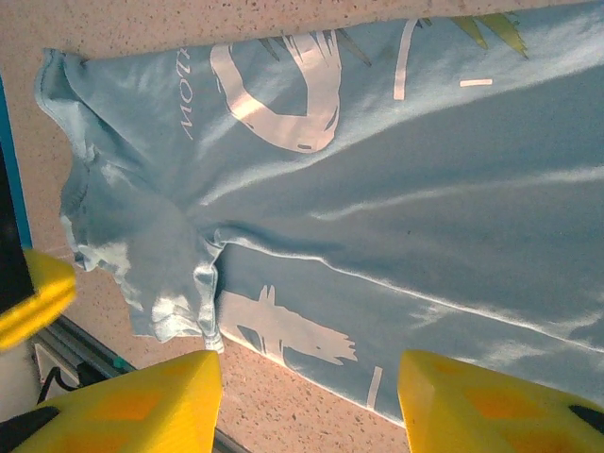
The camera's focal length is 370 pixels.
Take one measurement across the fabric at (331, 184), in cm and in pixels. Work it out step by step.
Real span ≈ 20.9 cm
Edge pixels: (318, 32), (350, 398)
Span in pixels = √((350 − 318)² + (398 − 32)²) = 367 px
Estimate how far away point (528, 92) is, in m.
0.15
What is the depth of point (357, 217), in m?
0.21
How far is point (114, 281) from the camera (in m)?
0.41
